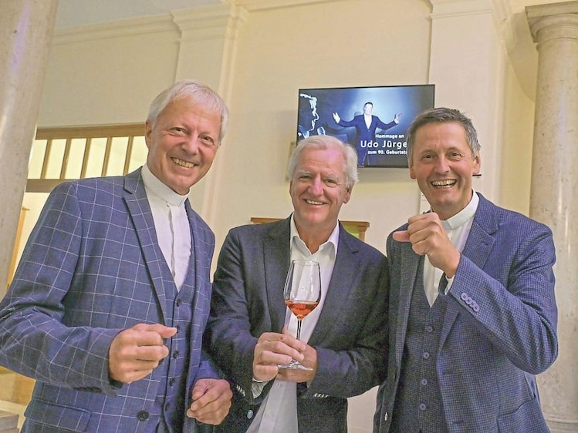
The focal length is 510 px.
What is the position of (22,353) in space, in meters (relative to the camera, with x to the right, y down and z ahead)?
(-0.57, 0.30, 1.11)

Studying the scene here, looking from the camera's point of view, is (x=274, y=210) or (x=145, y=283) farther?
(x=274, y=210)

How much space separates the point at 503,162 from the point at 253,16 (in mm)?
3160

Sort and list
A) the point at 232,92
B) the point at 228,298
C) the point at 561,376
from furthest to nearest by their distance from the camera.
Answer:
the point at 232,92, the point at 561,376, the point at 228,298

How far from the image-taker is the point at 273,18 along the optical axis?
5372 mm

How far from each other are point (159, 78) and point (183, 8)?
80cm

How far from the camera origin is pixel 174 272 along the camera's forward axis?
4.73 ft

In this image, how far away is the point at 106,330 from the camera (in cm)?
109

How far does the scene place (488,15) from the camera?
14.8 ft

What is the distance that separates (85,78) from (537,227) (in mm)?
5941

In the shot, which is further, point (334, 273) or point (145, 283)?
point (334, 273)

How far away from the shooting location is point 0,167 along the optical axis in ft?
9.86

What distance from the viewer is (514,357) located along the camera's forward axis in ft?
4.12

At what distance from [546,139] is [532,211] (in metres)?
0.70

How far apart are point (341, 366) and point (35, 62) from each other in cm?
277

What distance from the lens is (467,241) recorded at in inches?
58.9

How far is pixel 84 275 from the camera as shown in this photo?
127 cm

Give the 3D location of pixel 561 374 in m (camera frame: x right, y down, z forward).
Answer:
(2.40, 1.39, 4.50)

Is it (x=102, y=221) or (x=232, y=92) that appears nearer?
(x=102, y=221)

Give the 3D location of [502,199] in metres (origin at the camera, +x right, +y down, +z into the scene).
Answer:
(2.39, -0.19, 5.73)

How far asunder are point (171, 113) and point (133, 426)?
0.86 metres

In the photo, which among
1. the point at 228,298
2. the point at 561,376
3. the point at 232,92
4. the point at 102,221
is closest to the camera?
the point at 102,221

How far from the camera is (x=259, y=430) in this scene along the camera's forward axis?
154 centimetres
